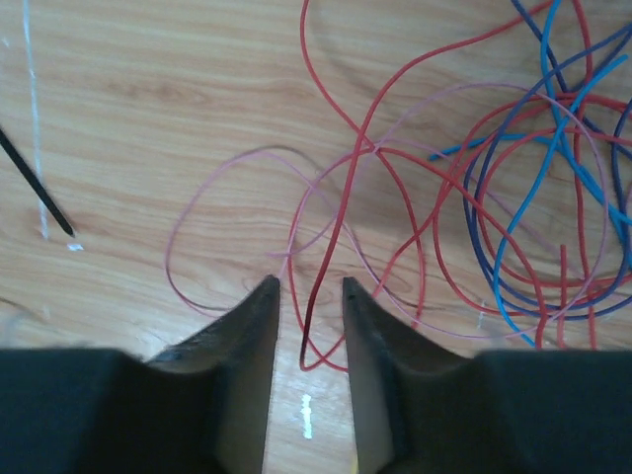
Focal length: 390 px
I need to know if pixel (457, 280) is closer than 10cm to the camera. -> No
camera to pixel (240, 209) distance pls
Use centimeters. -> 18.8
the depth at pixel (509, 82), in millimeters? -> 155
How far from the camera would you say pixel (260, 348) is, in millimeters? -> 88
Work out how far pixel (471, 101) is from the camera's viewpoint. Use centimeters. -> 15.9
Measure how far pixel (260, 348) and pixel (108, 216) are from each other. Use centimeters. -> 15.5
